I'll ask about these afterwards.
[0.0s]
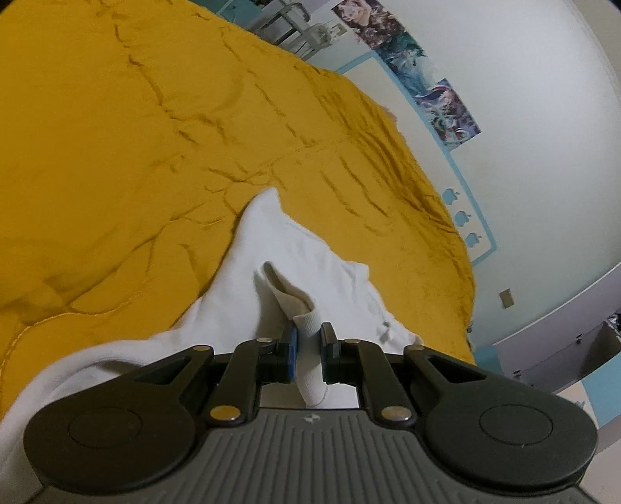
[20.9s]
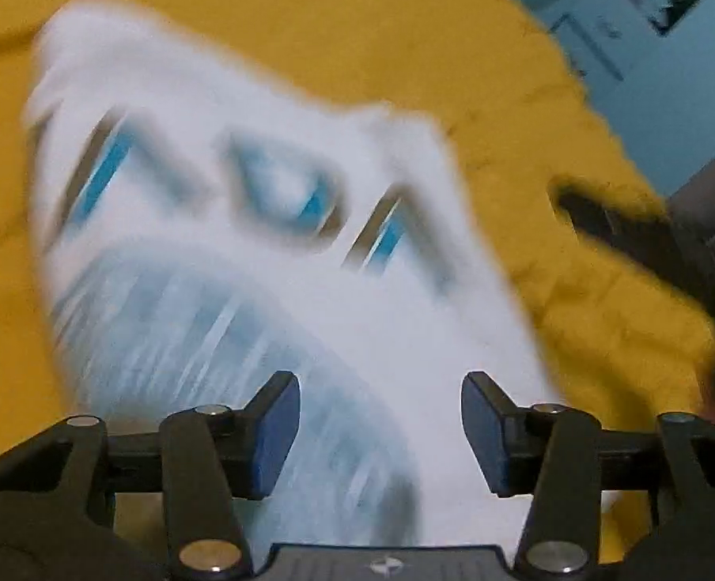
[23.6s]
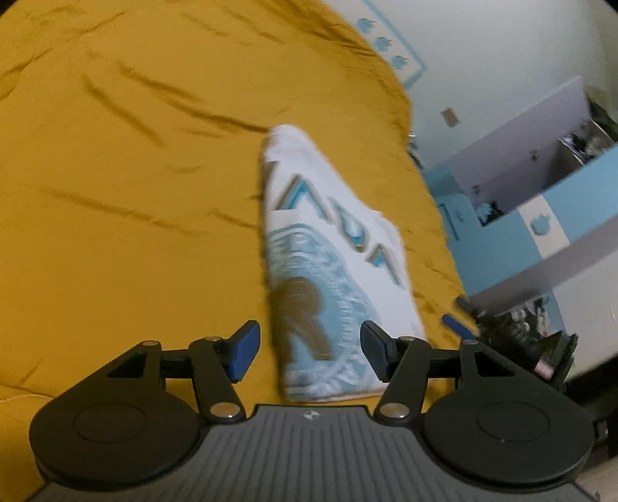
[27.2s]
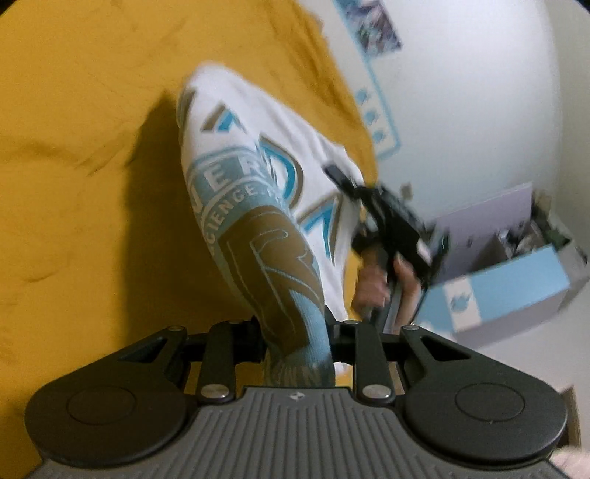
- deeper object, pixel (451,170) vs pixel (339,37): pixel (451,170)
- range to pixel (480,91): 1.60 meters
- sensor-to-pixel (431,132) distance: 1.91 meters
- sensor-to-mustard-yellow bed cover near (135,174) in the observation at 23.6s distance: 0.21 meters
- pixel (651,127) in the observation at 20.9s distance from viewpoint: 1.57 meters
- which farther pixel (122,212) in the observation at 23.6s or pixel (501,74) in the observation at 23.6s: pixel (501,74) in the observation at 23.6s
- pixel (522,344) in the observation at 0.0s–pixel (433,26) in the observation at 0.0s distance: 2.33 meters
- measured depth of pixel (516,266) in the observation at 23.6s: 1.37 meters
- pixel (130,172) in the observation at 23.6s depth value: 0.21 meters
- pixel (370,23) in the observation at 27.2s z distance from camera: 1.44 meters
